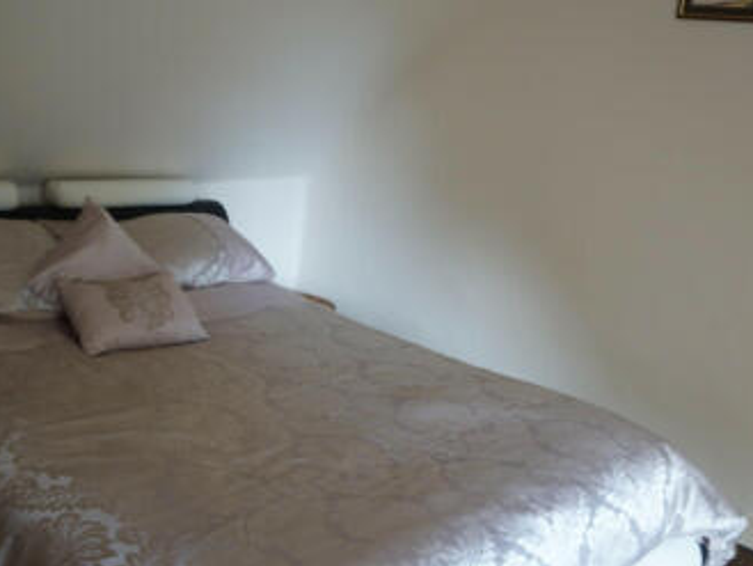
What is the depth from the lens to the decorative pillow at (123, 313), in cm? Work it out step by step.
Edges: (67, 320), (192, 303)
True span parallel to the image plane ≈ 37.4 cm
Span in the image = sqrt((192 - 67)^2 + (320 - 303)^2) = 126 px
Focal length ≈ 820 px
Depth = focal length * true span / span in the image = 820 * 37.4 / 126 = 243.4 cm
